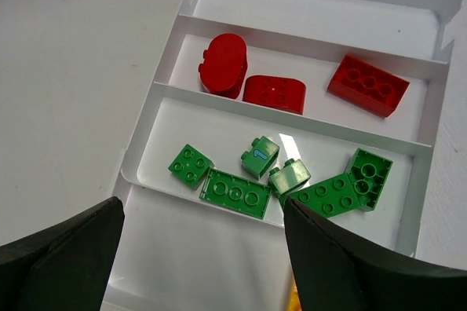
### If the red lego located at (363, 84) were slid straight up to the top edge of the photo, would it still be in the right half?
yes

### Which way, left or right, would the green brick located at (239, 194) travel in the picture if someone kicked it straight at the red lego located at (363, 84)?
right

